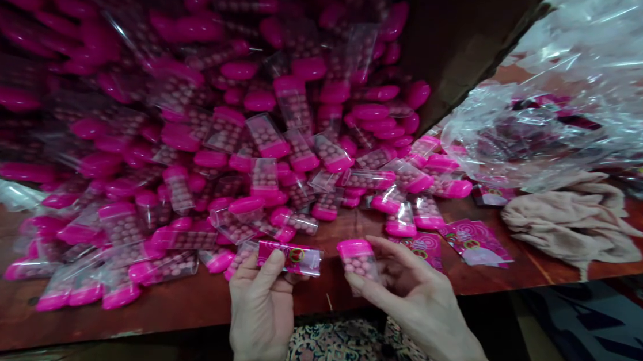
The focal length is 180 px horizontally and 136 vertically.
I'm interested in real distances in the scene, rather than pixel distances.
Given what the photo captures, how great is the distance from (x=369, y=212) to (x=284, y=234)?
0.137 meters

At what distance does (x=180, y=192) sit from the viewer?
0.193m

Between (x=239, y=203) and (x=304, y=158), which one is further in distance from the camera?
(x=304, y=158)

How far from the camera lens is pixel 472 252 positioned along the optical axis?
0.263 metres

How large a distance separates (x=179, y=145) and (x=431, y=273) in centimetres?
30.5

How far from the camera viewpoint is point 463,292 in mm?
236

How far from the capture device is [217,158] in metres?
0.211

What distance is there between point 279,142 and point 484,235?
0.324 m

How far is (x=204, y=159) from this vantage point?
0.677 feet

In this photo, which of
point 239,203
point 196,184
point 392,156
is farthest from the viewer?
point 392,156

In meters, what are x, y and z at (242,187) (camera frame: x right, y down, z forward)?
(-0.115, 0.014, 0.250)

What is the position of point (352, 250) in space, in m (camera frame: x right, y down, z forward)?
(0.034, 0.106, 0.209)

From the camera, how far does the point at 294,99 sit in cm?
21.6

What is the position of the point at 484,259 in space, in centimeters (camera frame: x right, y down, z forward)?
(20.9, 13.7, 25.9)

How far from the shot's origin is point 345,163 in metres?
0.241

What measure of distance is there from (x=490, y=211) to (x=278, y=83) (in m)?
0.377

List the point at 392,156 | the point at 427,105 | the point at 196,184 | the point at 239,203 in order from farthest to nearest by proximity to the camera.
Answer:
the point at 392,156, the point at 427,105, the point at 196,184, the point at 239,203

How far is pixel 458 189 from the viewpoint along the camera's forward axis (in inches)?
10.79

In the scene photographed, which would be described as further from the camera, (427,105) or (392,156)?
(392,156)

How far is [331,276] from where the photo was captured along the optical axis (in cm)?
23.6

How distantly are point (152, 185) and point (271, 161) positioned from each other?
0.158m

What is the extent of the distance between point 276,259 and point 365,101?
25.0 centimetres

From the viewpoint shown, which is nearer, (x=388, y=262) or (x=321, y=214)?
(x=388, y=262)
